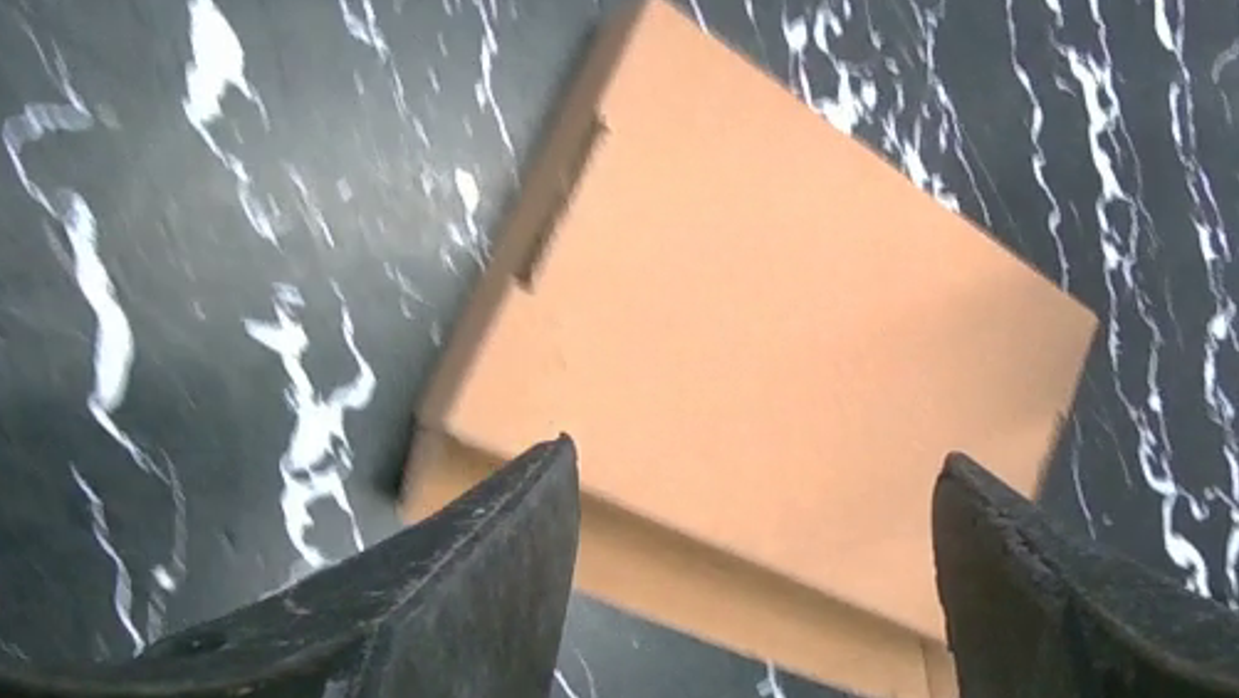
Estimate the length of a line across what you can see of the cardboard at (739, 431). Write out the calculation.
Physical size ≈ 15.7 cm
Opposite edges: (658, 620), (864, 146)
Apparent size = √((864 - 658)² + (620 - 146)²) = 517 px
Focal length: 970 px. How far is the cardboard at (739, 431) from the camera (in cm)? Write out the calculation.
Depth = focal length · physical size / apparent size = 970 · 15.7 / 517 = 29.5 cm
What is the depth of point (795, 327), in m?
0.287
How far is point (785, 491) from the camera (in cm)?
28.7
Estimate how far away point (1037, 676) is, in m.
0.089
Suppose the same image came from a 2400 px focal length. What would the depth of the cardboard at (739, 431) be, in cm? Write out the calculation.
Depth = focal length · physical size / apparent size = 2400 · 15.7 / 517 = 72.9 cm
